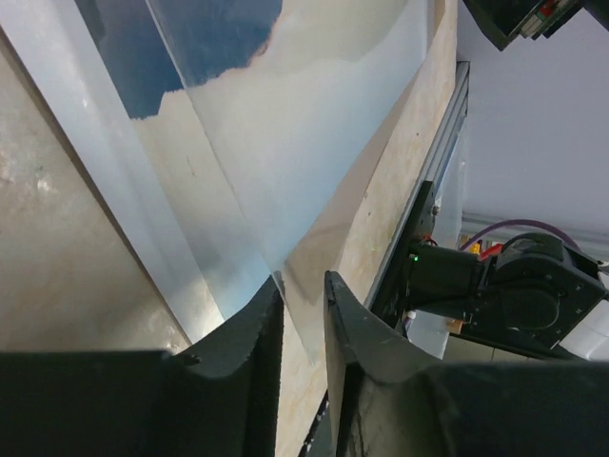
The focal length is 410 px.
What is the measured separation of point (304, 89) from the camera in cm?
17.7

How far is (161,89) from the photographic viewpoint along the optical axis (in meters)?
0.110

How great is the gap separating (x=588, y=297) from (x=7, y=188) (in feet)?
1.133

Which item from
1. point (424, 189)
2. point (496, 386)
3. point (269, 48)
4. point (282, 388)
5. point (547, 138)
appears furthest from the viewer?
point (547, 138)

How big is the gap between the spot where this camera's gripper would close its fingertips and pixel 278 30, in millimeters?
93

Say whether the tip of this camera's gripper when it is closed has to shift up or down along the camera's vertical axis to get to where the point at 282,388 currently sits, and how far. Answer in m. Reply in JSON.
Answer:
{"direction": "down", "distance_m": 0.065}

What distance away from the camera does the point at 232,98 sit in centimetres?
13.7

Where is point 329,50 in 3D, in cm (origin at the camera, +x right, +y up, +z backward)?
(1.2, 8.2, -19.0)

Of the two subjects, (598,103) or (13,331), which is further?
(598,103)

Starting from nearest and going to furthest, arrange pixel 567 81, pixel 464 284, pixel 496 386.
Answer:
pixel 496 386 → pixel 464 284 → pixel 567 81

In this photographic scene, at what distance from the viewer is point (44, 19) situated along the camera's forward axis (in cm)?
8.2

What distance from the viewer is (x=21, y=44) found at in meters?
0.079

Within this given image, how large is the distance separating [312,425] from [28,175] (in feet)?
0.791

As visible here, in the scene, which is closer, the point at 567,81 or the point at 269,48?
the point at 269,48

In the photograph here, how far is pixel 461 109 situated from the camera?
0.545 m

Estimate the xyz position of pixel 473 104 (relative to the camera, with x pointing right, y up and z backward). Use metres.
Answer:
(0.238, 0.175, -0.577)

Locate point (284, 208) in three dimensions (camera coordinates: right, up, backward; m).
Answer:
(-0.009, 0.009, -0.182)

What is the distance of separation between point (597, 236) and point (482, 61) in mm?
350

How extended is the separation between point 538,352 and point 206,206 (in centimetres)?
30.7

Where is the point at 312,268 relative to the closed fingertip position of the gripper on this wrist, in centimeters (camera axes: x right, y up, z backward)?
(0.4, -0.2, -7.3)

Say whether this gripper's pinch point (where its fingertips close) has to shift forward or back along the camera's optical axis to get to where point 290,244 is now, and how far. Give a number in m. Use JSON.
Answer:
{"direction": "forward", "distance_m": 0.045}

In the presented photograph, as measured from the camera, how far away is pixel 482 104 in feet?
1.869

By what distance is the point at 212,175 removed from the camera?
0.446ft

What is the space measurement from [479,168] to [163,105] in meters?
0.625

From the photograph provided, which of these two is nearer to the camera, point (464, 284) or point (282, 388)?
point (282, 388)

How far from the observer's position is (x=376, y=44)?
240 millimetres

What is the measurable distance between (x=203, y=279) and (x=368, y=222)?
0.175m
